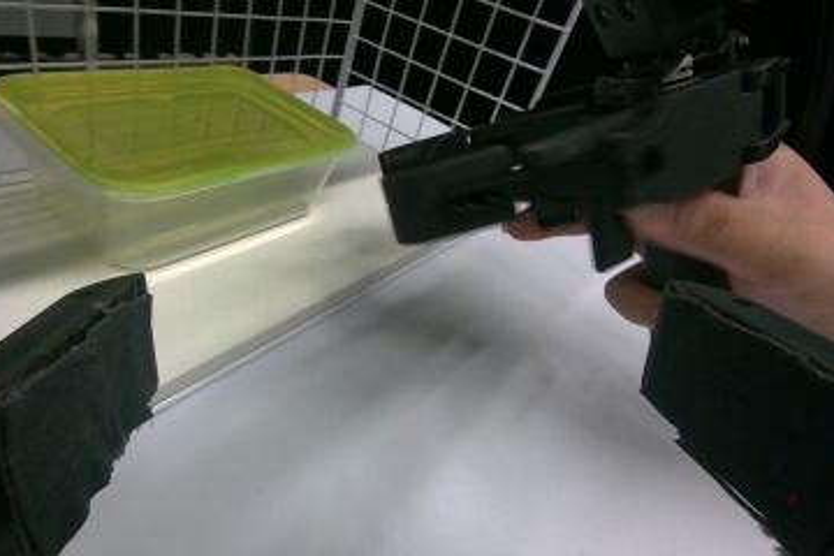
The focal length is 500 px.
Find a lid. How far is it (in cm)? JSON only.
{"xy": [163, 133], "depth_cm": 28.5}
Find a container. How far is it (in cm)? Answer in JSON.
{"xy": [209, 130], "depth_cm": 29.8}
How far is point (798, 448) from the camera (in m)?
0.063
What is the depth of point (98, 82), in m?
0.256
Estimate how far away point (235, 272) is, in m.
0.236
